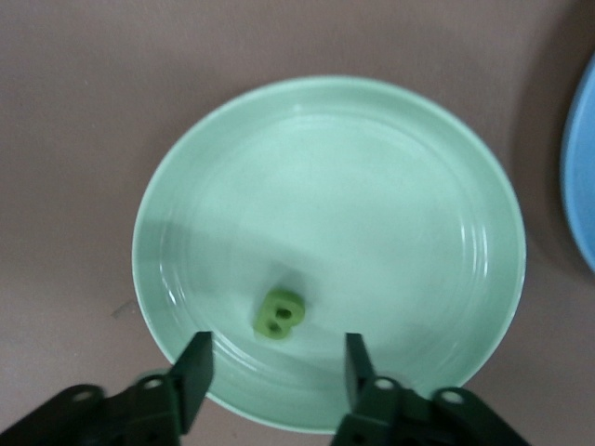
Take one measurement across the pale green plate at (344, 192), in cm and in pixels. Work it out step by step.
Real size ≈ 19.1 cm
Edge pixels: (144, 315), (507, 182)
Apparent size = √((507 - 144)² + (315 - 182)²) = 387 px
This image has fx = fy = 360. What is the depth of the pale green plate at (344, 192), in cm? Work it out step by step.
Depth = focal length · real size / apparent size = 360 · 19.1 / 387 = 17.8 cm
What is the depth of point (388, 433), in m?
0.086
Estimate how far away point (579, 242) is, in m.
0.176
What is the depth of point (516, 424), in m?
0.241
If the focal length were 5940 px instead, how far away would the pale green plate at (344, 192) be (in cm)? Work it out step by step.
Depth = focal length · real size / apparent size = 5940 · 19.1 / 387 = 293.2 cm
